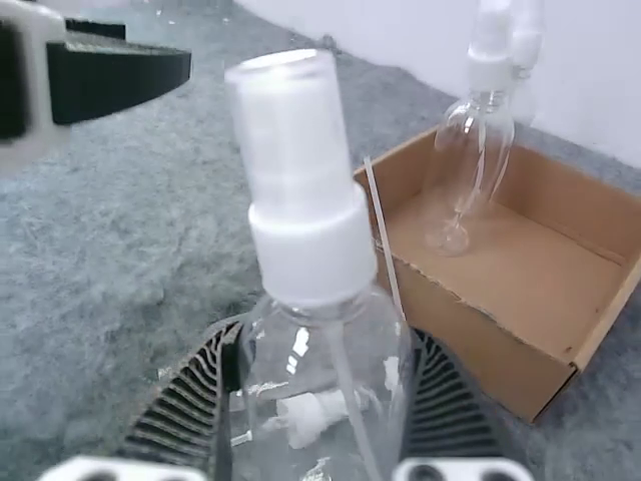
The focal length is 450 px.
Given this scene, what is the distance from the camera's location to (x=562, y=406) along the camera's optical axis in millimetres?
231

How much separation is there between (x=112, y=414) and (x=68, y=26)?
0.555 ft

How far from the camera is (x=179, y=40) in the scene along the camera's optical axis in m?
0.538

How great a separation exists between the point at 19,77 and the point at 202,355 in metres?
0.087

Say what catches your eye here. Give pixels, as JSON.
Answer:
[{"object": "clear bottle", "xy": [300, 346]}]

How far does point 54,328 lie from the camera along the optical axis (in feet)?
0.788

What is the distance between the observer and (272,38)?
1.854 ft

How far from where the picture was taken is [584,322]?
0.884ft

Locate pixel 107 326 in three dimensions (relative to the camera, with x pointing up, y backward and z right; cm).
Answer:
(-4.5, -24.4, -12.0)

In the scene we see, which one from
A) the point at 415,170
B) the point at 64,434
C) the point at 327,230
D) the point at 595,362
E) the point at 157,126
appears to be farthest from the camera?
the point at 157,126

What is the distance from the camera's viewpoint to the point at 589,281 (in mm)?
294

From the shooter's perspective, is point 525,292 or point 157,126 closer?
point 525,292

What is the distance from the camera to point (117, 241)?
29.1 cm

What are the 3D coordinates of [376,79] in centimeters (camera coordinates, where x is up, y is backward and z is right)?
(17.7, -49.4, 5.0)

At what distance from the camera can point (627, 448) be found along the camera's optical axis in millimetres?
217

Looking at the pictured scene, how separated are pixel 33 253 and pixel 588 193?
1.165 feet

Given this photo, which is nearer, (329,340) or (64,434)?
(329,340)

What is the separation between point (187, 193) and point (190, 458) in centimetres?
27.4
